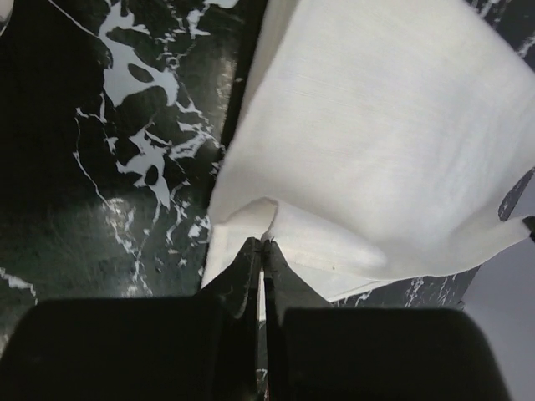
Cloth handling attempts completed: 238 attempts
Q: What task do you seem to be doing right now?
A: I seem to be handling a white cloth on a dark surface, perhaps to fold or unfold it.
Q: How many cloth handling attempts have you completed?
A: 238 attempts
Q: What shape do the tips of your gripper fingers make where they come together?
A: They taper together into a pointed, roughly triangular shape.
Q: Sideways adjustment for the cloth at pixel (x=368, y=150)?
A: Right: 70 millimetres
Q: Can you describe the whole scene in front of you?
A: A white cloth lies on a dark, marble-patterned surface with pale veins. My black gripper reaches in from the bottom of the view, with its tips at a raised fold near the cloth's edge. A plain greyish area shows at the lower right.
